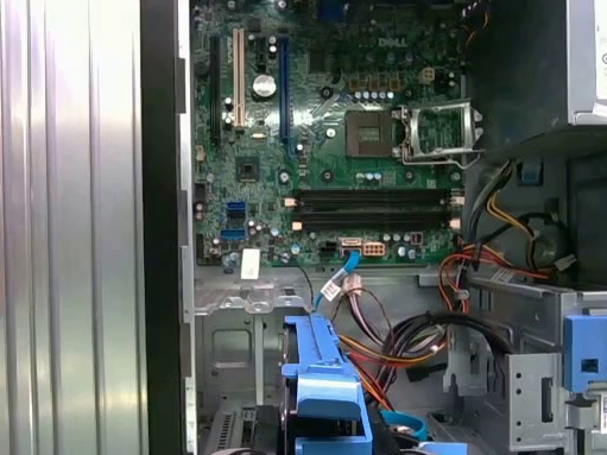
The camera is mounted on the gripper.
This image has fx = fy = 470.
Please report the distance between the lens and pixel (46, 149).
427 mm
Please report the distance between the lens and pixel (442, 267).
426 mm
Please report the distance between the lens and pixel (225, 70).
418 mm
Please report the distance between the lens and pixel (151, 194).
261 mm
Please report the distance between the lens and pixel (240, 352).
430 mm
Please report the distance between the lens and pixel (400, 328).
399 mm
